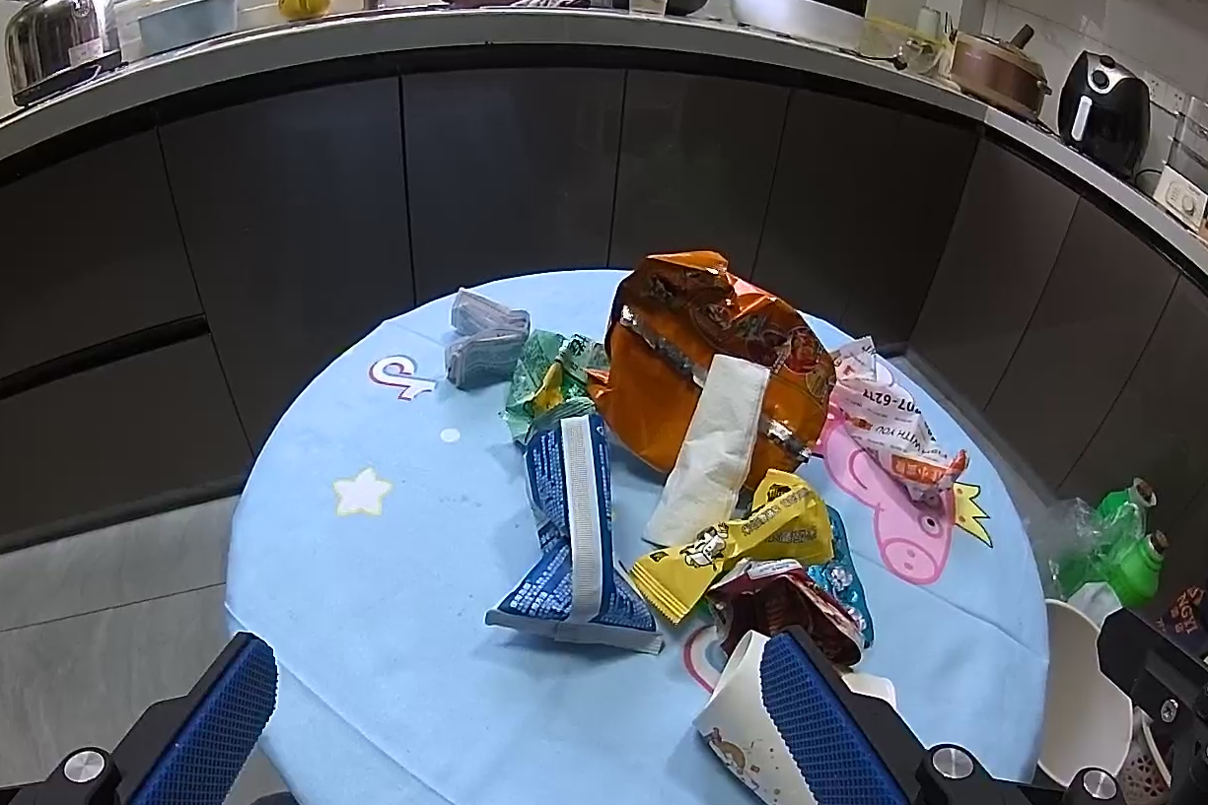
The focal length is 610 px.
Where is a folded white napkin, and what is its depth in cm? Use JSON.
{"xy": [711, 443], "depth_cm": 33.4}
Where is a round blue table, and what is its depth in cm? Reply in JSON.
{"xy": [441, 749], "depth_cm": 25.4}
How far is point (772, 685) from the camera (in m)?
0.11
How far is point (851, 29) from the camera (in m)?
0.90
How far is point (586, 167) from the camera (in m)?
0.86
